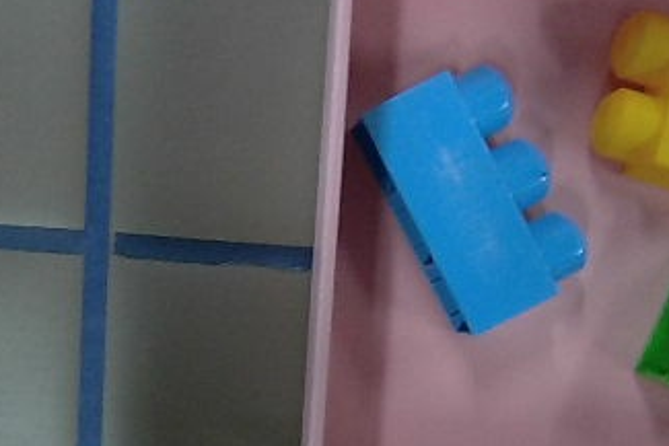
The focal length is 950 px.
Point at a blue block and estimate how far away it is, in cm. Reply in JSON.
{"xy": [458, 192], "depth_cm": 36.3}
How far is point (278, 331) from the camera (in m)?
0.414
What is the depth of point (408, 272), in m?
0.399
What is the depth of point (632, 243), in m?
0.405
